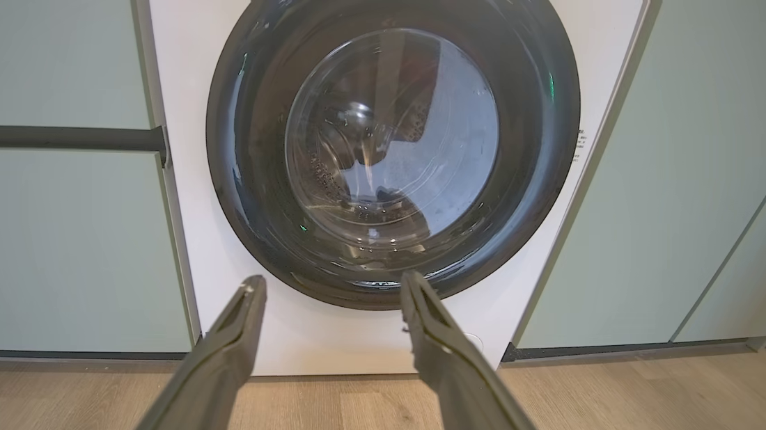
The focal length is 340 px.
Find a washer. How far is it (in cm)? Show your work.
Pixel: (379, 119)
Edges: (177, 187), (575, 187)
Size in pixels = 575 - 177 = 398 px
Actual size ≈ 59.9 cm
Depth = focal length · actual size / size in pixels = 340 · 59.9 / 398 = 51.2 cm
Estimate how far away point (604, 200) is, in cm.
56.6
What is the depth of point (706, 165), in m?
0.56
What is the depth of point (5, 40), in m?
0.37
